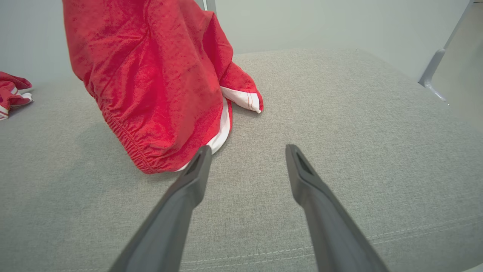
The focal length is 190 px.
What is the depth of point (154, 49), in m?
0.19
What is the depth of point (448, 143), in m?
0.25
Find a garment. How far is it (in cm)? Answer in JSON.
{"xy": [155, 68], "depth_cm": 19.5}
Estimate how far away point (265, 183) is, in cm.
22.5
